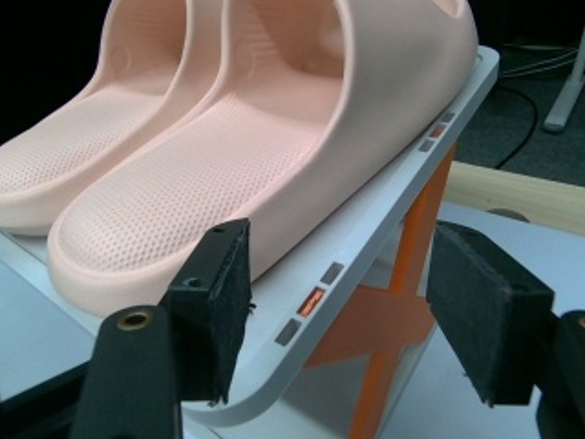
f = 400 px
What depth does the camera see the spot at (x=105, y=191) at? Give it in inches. 6.1 in
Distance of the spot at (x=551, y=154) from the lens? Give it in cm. 138.5 cm
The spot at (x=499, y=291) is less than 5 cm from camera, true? no
